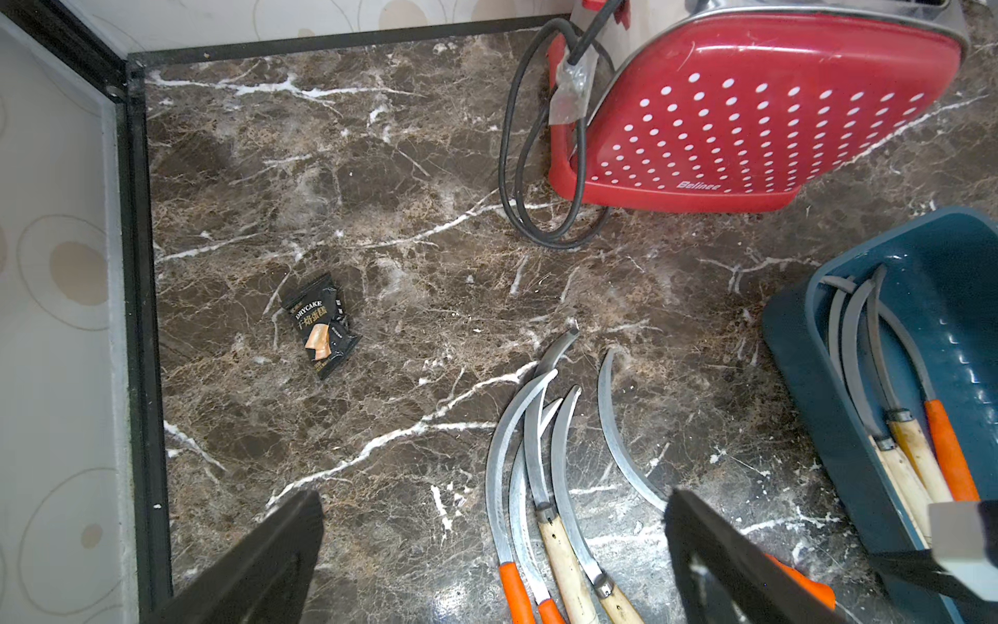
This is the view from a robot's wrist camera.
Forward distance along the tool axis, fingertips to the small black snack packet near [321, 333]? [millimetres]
212 millimetres
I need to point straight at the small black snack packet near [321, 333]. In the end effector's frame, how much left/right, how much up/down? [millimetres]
left 157 millimetres; down 71 millimetres
